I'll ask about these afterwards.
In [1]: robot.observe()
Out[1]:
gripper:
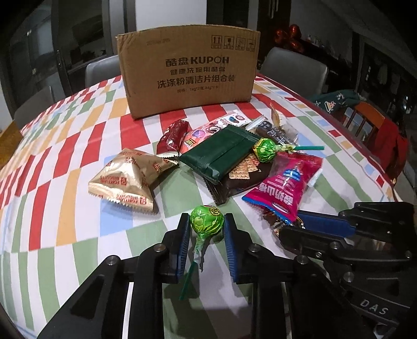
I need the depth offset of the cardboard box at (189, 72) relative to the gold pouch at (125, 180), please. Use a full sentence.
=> From the viewpoint, the cardboard box at (189, 72) is farther than the gold pouch at (125, 180) by approximately 0.087 metres.
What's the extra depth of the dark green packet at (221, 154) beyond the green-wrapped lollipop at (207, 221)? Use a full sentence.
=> Along the optical axis, the dark green packet at (221, 154) is offset behind the green-wrapped lollipop at (207, 221) by 0.045 metres.
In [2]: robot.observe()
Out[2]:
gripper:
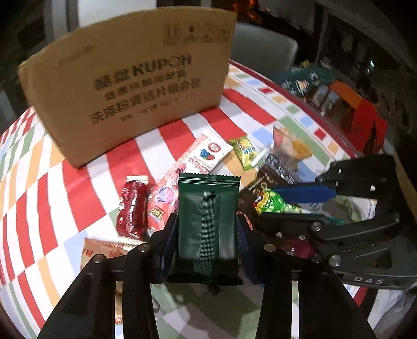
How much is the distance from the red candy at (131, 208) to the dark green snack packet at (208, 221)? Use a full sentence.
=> The red candy at (131, 208) and the dark green snack packet at (208, 221) sit about 0.064 metres from each other.
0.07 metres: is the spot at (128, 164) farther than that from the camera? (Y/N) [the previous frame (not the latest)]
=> Y
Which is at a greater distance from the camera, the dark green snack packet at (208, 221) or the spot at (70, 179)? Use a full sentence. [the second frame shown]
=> Between the spot at (70, 179) and the dark green snack packet at (208, 221), the one that lies farther from the camera is the spot at (70, 179).
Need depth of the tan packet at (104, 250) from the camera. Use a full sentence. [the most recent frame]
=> The z-distance from the camera to the tan packet at (104, 250) is 0.100 metres.
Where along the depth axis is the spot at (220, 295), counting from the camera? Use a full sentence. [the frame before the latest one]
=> Looking through the camera, the spot at (220, 295) is about 0.096 metres away.
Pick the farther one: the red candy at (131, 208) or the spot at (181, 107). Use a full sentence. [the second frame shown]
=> Of the red candy at (131, 208) and the spot at (181, 107), the one farther from the camera is the spot at (181, 107).
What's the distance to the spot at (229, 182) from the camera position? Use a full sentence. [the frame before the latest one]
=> The spot at (229, 182) is at a depth of 0.148 metres.
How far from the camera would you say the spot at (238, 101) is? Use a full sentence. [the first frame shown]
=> The picture puts the spot at (238, 101) at a depth of 0.285 metres.
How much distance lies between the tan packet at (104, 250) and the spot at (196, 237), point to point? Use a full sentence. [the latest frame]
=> The distance from the tan packet at (104, 250) to the spot at (196, 237) is 0.078 metres.
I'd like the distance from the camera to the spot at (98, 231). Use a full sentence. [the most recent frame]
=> The z-distance from the camera to the spot at (98, 231) is 0.125 metres.
